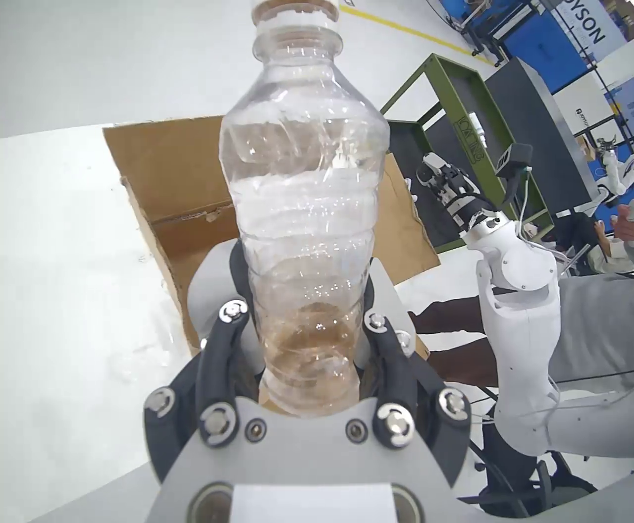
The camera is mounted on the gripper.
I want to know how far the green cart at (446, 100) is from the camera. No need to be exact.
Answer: 78 cm
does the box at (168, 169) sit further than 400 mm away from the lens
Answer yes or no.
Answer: no
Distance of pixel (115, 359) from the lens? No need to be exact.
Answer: 36 cm
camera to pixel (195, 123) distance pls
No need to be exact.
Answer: 23 cm
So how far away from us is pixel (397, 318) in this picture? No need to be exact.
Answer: 10 cm
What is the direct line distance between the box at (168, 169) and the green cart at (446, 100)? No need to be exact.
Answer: 94 cm
